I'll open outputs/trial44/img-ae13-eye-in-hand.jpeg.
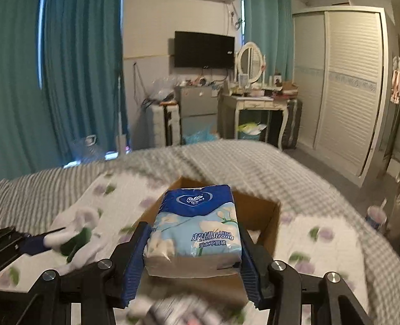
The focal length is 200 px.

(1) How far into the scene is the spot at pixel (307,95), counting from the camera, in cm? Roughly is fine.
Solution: roughly 228 cm
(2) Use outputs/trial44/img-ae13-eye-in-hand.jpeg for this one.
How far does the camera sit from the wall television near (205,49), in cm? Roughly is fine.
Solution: roughly 197 cm
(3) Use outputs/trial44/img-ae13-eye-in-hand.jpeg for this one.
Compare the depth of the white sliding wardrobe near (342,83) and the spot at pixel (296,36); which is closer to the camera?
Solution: the white sliding wardrobe near (342,83)
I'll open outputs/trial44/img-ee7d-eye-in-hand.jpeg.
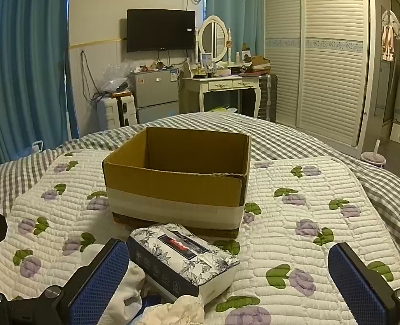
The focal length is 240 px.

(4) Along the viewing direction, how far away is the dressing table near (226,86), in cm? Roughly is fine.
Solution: roughly 226 cm
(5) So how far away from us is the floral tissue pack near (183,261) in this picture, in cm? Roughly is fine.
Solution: roughly 23 cm
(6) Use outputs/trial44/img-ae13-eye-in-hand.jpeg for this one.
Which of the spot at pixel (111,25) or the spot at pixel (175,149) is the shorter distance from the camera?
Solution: the spot at pixel (175,149)
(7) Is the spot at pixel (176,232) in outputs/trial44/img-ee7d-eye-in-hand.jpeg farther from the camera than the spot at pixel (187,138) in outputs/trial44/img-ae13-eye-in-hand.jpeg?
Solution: no
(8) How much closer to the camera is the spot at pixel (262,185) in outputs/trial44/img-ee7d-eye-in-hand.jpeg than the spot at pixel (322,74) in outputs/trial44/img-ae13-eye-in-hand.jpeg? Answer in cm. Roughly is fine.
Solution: 147 cm
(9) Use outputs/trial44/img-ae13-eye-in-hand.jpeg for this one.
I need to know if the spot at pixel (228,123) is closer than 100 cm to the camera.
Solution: no
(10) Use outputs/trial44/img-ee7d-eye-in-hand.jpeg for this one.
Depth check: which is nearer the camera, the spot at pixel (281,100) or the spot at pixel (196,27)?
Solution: the spot at pixel (196,27)
